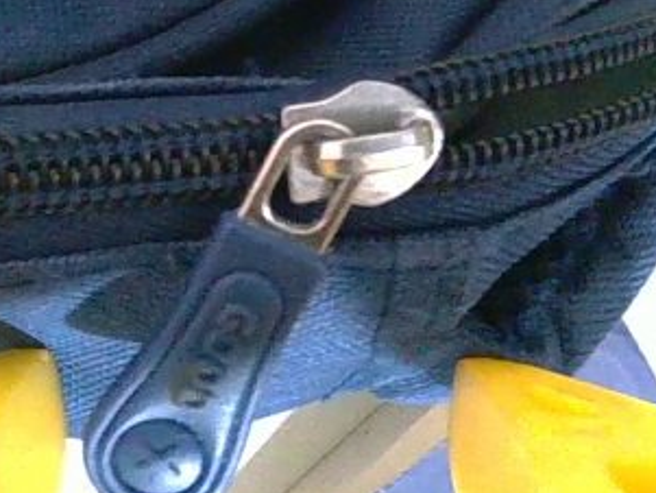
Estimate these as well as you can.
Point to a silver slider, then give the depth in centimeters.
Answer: column 354, row 138, 7.5 centimeters
